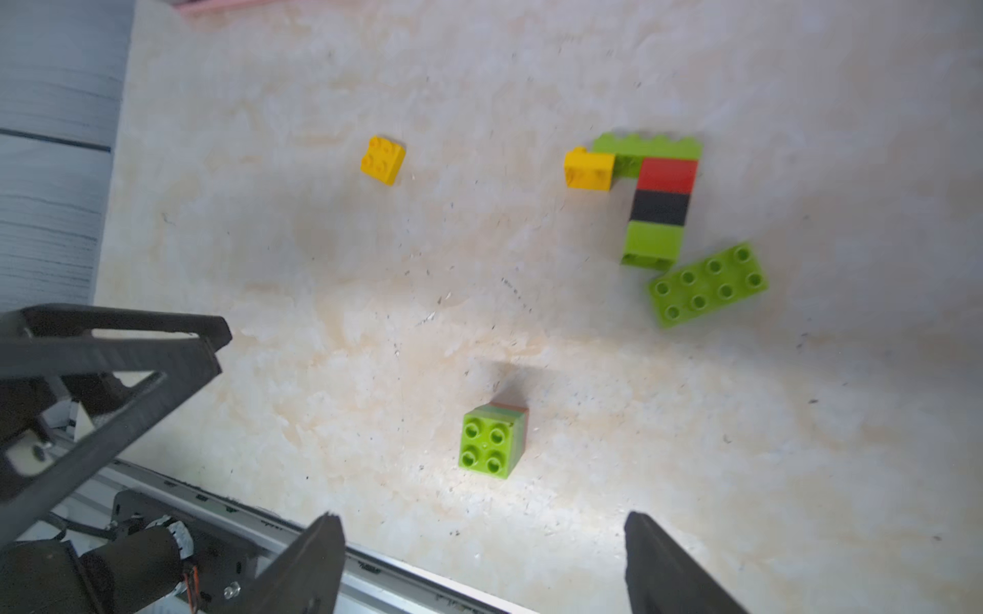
> What is the up/down distance the TCP must travel in the tool frame to align with the green brick at pixel 725,278? Use centimetres.
Up 1.6cm.
> How far do you have to raise or lower the gripper, in its own frame, to point straight at the yellow brick at pixel 384,156? Use centimetres.
Up 7.7cm.
> Which way should I jog the tool to line it up with the green brick at pixel 725,278, left or right?
Right.
> Along the gripper's forward direction, how far do the fingertips have left to the green brick at pixel 725,278? Use centimetres.
14.5cm.
